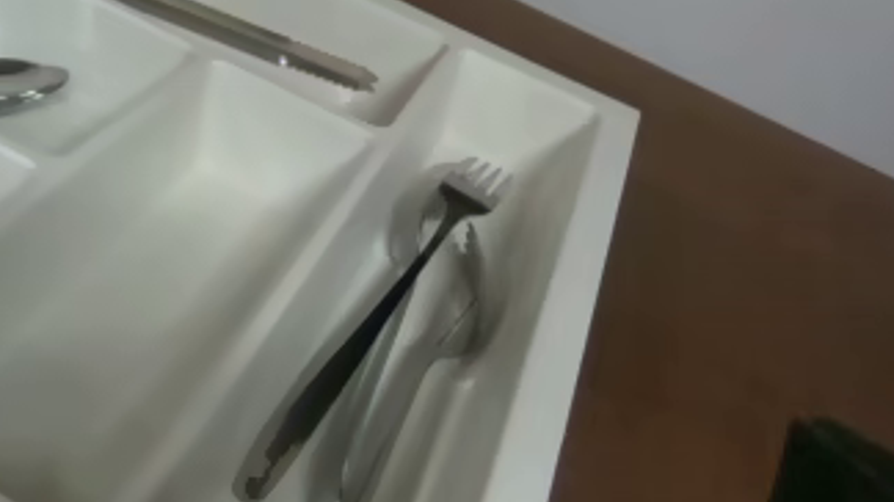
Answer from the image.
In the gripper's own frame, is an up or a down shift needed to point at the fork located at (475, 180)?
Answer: Down
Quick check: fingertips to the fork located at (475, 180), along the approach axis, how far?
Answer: Approximately 0.291 metres
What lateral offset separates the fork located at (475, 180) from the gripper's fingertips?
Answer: 0.061 metres right
